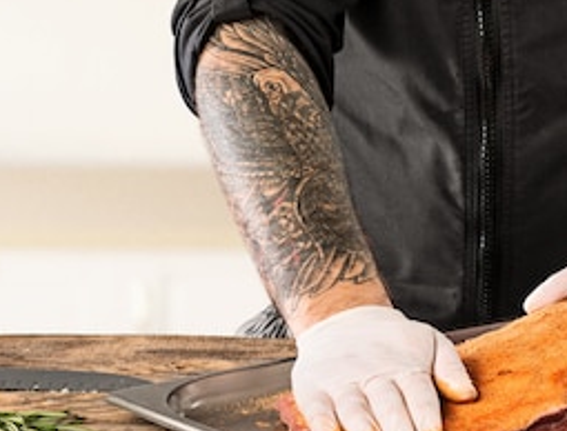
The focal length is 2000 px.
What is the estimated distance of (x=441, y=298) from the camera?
2333 mm

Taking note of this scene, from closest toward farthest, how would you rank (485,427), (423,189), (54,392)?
(485,427), (54,392), (423,189)

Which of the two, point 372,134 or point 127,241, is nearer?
point 372,134

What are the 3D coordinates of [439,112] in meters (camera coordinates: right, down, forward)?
(0.18, -0.12, 2.28)

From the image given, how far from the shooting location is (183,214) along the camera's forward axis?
3.94 metres

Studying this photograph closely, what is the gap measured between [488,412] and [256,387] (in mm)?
294

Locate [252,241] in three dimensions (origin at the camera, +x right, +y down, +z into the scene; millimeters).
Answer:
(-30, 25, 1942)

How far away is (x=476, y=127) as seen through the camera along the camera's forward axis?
2.27m

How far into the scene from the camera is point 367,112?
235 cm

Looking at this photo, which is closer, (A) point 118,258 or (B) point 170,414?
(B) point 170,414

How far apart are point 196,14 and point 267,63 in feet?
0.37

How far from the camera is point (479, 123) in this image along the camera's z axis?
2.27 m

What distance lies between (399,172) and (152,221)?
1.60m

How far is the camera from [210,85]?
2.04 meters

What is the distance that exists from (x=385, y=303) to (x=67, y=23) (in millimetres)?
2692

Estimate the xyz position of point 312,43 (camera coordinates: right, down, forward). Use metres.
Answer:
(0.03, -0.18, 2.12)

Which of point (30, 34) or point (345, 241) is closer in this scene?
point (345, 241)

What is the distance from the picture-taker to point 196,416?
173 centimetres

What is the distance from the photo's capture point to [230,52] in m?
2.05

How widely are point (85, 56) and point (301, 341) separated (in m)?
2.74

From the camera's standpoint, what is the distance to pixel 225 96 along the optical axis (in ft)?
6.61

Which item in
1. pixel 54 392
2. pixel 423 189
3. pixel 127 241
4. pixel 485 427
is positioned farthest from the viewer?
pixel 127 241

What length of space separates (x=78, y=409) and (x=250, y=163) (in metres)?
0.32
